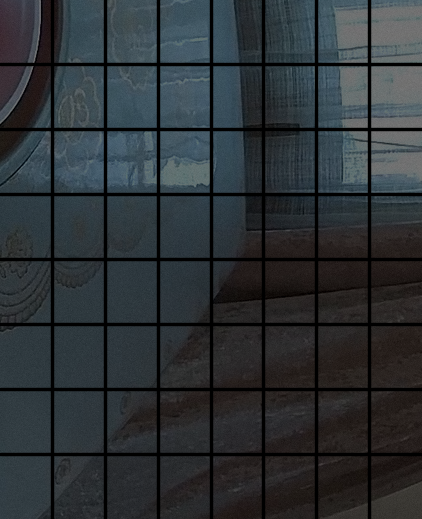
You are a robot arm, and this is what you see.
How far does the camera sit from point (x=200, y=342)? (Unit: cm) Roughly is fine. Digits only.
103

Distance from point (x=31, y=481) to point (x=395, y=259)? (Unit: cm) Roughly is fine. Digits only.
89

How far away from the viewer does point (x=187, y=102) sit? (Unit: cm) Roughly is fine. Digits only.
61

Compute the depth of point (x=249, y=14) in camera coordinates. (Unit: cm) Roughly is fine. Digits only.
109

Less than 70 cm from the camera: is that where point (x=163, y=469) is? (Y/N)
N

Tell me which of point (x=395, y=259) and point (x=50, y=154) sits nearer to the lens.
point (x=50, y=154)

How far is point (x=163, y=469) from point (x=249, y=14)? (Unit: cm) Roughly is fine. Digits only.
112

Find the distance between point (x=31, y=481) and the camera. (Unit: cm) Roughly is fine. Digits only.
36

